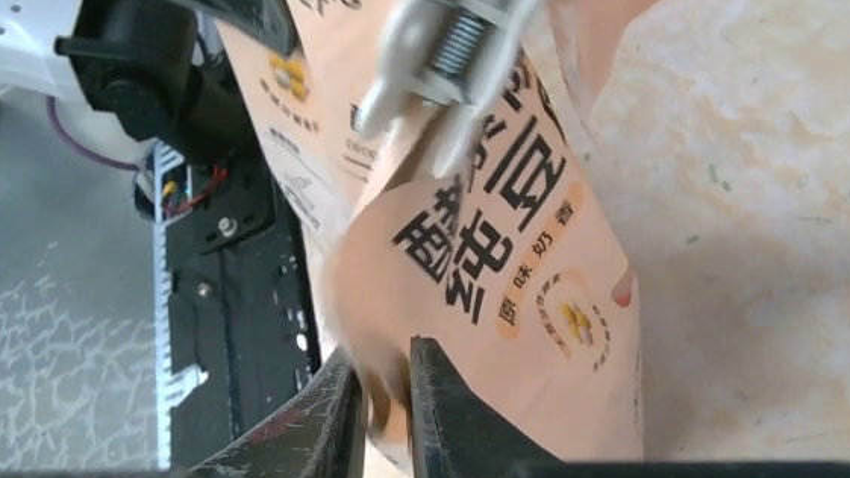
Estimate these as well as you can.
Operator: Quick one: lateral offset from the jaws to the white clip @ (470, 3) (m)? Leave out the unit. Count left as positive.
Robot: -0.014
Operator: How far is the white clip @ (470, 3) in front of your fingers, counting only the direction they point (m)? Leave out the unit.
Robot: 0.023
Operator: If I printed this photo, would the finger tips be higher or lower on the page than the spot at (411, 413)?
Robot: Higher.
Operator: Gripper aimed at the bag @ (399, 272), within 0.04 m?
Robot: Yep.
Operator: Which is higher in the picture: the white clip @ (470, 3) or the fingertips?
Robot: The white clip @ (470, 3).
